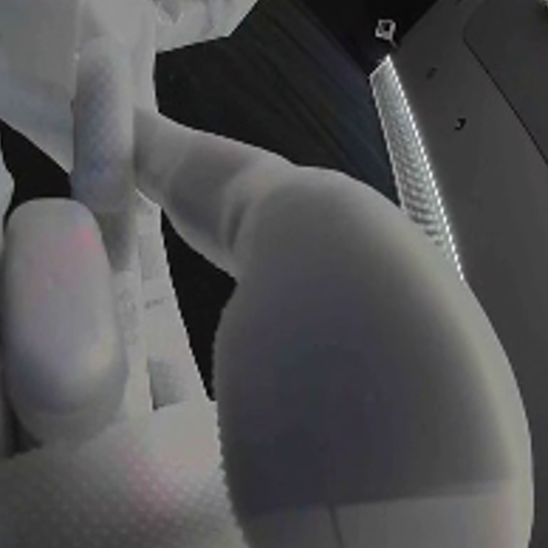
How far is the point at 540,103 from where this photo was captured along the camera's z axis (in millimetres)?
1512

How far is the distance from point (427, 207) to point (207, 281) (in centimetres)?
134.4

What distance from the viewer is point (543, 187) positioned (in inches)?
54.70

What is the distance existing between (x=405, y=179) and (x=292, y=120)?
849mm

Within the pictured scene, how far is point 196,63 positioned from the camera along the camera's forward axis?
104.3 centimetres

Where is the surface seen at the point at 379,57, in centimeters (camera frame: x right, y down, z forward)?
(81.4, -125.6, 258.6)

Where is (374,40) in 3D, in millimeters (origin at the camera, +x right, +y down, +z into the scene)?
(761, -1329, 2511)

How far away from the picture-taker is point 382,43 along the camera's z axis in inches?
99.57

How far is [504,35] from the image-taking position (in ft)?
5.94

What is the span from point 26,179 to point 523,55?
2.24m

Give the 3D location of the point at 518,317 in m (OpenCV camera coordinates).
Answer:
(0.935, 0.147, 1.307)

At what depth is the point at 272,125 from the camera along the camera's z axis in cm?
123.0

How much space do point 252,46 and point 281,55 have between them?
206 mm

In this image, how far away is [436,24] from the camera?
90.09 inches

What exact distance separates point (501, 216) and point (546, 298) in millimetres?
378

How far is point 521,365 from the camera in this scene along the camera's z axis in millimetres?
1234

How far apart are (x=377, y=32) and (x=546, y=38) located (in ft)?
3.94

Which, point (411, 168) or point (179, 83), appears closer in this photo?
point (179, 83)

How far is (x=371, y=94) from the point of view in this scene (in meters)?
2.36
